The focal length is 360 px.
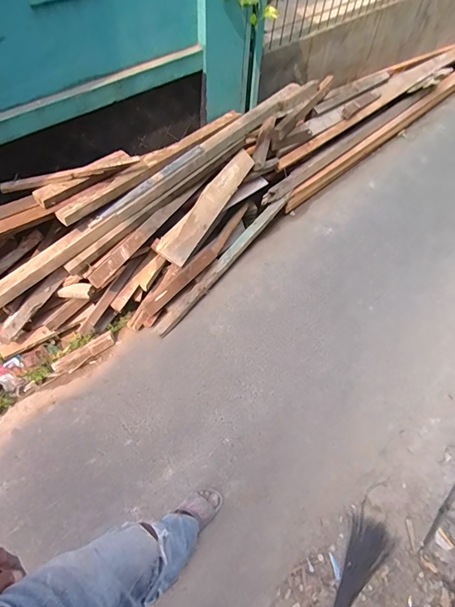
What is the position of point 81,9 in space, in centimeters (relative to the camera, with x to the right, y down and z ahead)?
(-49.9, -100.9, 123.5)

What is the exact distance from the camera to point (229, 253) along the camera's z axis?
6.509 feet

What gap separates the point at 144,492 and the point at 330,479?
715 mm

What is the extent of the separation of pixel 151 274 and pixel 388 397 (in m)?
1.219

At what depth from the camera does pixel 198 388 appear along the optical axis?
5.173 ft

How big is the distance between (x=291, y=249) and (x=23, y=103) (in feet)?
4.600

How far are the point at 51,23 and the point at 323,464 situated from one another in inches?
73.15

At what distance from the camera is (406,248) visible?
2118 millimetres

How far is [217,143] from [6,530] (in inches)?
69.11

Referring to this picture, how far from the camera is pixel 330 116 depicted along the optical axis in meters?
2.399

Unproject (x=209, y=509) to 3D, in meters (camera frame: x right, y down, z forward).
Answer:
(-0.064, 0.728, 1.275)

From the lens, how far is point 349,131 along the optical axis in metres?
2.435

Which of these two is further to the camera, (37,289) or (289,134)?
(289,134)

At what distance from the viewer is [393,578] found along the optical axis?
4.067 feet

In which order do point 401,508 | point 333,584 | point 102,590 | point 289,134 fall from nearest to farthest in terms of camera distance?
1. point 102,590
2. point 333,584
3. point 401,508
4. point 289,134

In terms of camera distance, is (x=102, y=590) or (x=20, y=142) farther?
(x=20, y=142)

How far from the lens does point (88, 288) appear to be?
161.0 centimetres

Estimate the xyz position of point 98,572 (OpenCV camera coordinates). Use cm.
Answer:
(-20.8, 43.4, 58.0)

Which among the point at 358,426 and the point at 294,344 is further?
the point at 294,344

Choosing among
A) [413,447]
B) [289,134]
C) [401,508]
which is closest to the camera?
[401,508]

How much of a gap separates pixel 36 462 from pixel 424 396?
1636mm

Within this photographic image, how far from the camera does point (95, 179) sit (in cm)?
149.4

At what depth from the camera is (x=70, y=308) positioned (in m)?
1.600
